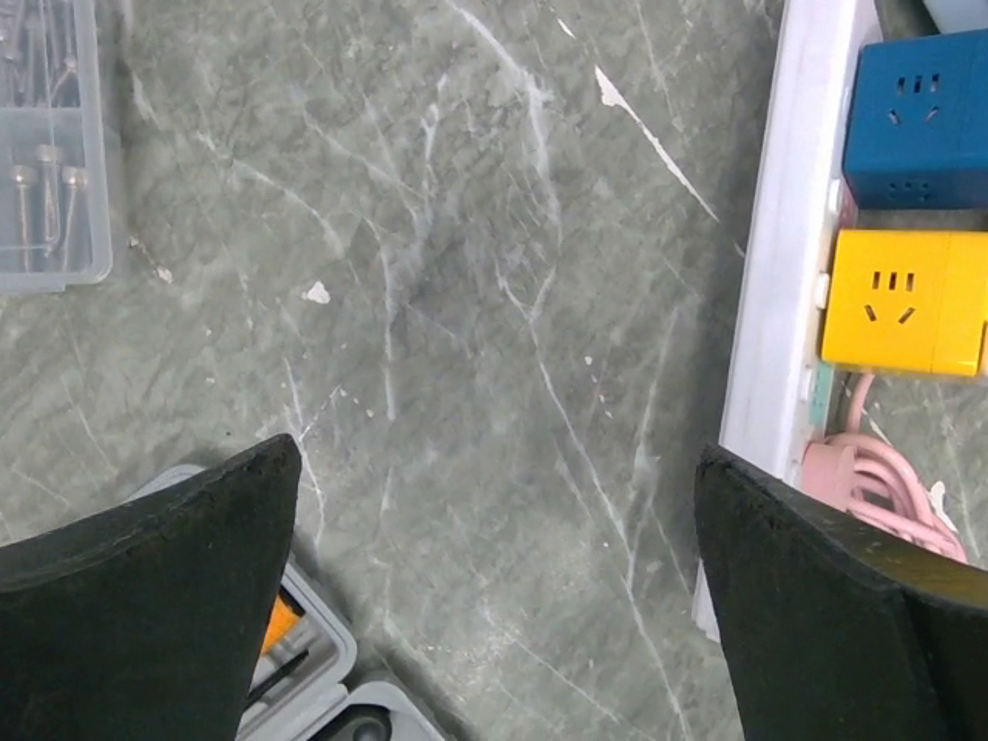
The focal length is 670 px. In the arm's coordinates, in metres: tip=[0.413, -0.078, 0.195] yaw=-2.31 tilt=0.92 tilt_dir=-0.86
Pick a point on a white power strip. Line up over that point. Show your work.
White power strip: pixel (777, 394)
Spot straight below the gripper: (455, 418)
Error right in the image ≈ 0.132 m
Error up in the image ≈ 0.014 m
Image right, in the arm's axes = (cos(yaw), sin(yaw)) = (cos(-2.31), sin(-2.31)) = (-0.674, -0.739)
Image up, in the arm's axes = (-sin(yaw), cos(yaw)) = (0.739, -0.674)
Move = error right · image right + error up · image up = 0.132 · (-0.674, -0.739) + 0.014 · (0.739, -0.674) = (-0.079, -0.107) m
New position = tip + move = (0.413, -0.078) + (-0.079, -0.107) = (0.334, -0.185) m
Distance to move = √((-0.079)² + (-0.107)²) = 0.133 m
Lined up to begin with (within 0.02 m)? 0.133 ≥ 0.02, so no
